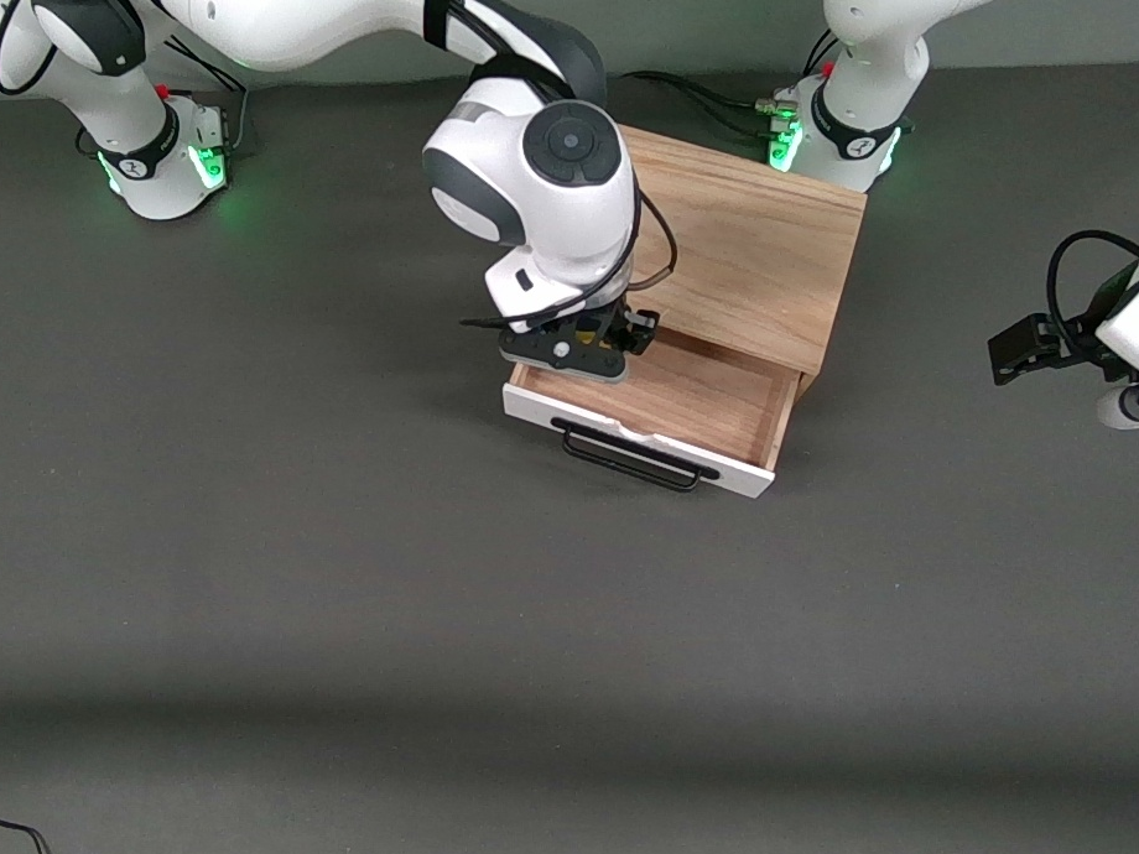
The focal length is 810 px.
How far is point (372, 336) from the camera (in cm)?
118.2
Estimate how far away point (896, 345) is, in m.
1.140
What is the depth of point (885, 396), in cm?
111.1
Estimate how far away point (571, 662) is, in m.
1.010
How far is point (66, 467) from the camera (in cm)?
112.9
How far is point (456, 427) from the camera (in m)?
1.128
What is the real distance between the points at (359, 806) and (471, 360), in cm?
60.2
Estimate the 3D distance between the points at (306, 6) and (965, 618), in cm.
99.8
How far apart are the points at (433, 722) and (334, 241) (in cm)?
71.8
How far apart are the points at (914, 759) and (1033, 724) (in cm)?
14.9
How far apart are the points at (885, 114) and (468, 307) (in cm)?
61.6
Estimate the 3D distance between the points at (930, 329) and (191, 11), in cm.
102.0
